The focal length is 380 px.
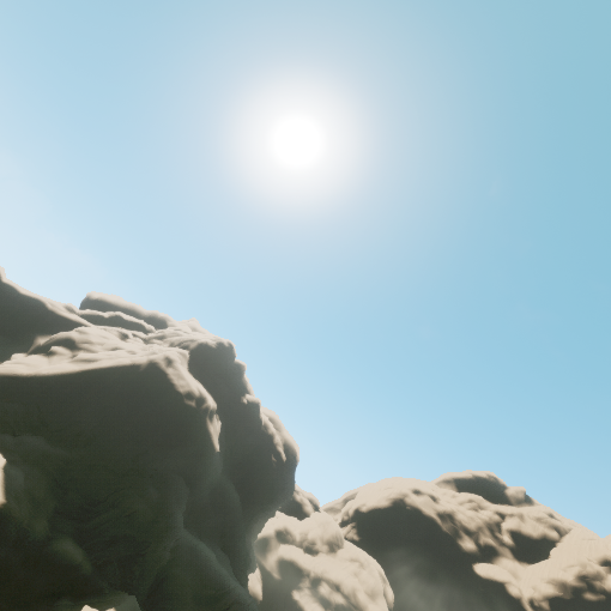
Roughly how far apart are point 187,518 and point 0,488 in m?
24.5

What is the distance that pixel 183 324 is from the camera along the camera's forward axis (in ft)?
268

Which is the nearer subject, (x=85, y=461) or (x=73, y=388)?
(x=85, y=461)

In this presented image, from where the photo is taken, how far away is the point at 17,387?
36684 millimetres

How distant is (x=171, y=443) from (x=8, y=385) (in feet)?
50.8

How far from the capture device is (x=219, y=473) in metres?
52.1

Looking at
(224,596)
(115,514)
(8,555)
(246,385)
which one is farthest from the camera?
(246,385)

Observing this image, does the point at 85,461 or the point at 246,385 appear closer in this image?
the point at 85,461

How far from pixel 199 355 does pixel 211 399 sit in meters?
9.05

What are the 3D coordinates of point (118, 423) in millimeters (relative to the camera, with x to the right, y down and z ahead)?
(-18348, 11608, 39704)

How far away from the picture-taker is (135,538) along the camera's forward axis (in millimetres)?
35174

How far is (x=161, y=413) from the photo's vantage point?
139ft

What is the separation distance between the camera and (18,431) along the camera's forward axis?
34939 mm

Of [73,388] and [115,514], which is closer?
[115,514]

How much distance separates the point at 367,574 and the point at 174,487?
188 feet

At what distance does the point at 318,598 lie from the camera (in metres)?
74.2

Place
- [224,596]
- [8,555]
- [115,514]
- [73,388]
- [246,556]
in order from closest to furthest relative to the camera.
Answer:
[8,555]
[115,514]
[73,388]
[224,596]
[246,556]

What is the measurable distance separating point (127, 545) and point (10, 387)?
17.3 m

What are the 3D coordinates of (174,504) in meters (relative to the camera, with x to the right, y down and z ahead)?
(-12.90, 19.80, 40.07)

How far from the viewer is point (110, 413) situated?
39.8m

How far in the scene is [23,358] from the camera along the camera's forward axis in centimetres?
3979

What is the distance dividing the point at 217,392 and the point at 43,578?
29.4m

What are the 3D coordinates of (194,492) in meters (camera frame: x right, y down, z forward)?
(-12.90, 22.08, 47.30)
